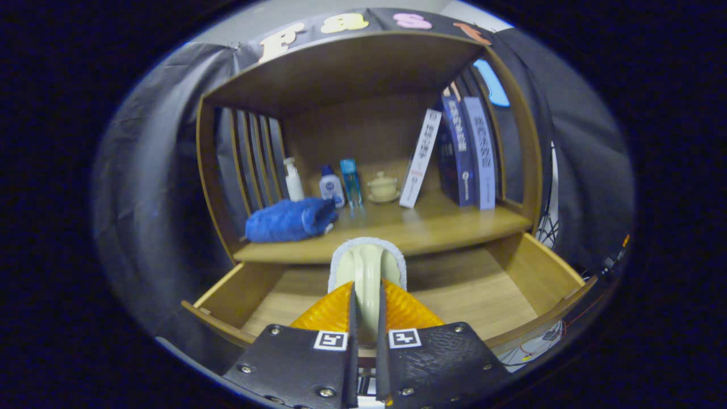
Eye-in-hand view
Straight-line distance, the brush at (368, 273) to the countertop at (443, 230): one hundred seventy-nine millimetres.
The distance separating the point at (415, 203) and the open drawer at (483, 295) is roughly two hundred eighty-four millimetres.
The open drawer at (483, 295) sits two hundred thirty-four millimetres from the camera.
Judging by eye, the brush at (368, 273) is one hundred thirty-eight millimetres from the camera.
The distance from the point at (328, 155) to the point at (393, 114) is two hundred fifty-four millimetres.
